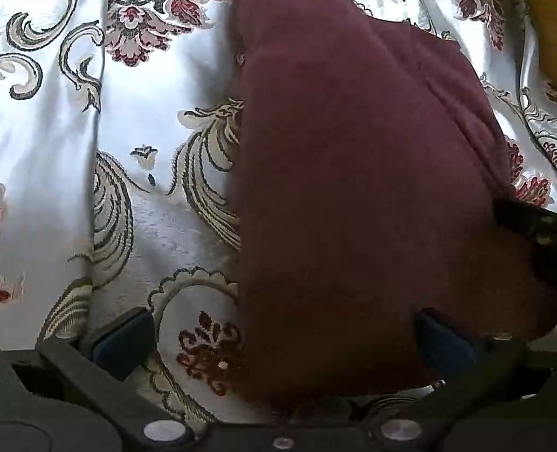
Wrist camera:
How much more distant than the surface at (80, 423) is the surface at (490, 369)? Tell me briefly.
Around 2.0 cm, I think.

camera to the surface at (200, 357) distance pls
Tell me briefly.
Approximately 15.5 cm.

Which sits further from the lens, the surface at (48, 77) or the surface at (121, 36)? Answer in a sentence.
The surface at (121, 36) is farther.

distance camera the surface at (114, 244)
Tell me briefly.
16.7 cm or so.

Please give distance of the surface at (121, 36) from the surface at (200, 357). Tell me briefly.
~20.9 cm

